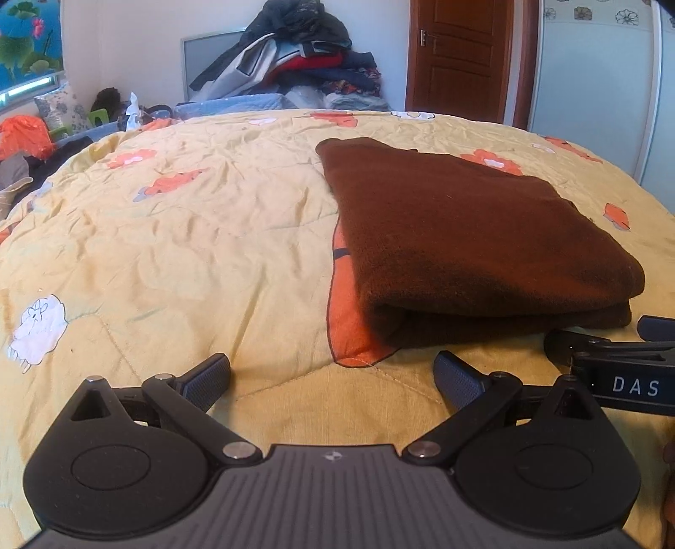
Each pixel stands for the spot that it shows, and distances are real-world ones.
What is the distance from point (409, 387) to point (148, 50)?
10.061ft

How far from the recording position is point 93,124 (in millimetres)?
1701

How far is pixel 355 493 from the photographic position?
0.159 feet

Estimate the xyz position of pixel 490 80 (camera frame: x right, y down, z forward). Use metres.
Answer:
(1.344, -1.723, 2.046)

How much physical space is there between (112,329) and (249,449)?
152 millimetres

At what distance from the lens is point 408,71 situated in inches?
80.68

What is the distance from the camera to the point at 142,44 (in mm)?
1751

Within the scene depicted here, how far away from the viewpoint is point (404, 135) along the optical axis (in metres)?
0.492

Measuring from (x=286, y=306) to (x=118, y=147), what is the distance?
1.943 ft

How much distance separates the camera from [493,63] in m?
1.936

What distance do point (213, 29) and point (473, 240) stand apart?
274.4cm

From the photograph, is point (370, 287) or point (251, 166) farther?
point (251, 166)

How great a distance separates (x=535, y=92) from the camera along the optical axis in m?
1.114

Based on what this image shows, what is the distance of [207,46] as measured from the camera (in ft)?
6.071

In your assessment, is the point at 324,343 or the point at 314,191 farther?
the point at 314,191

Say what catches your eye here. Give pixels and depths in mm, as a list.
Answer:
- bed (177, 254): 219 mm
- wooden door (460, 59): 1950 mm

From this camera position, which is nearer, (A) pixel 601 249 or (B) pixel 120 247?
(A) pixel 601 249

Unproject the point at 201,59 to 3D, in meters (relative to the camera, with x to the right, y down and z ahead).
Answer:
(-1.044, -1.791, 1.922)
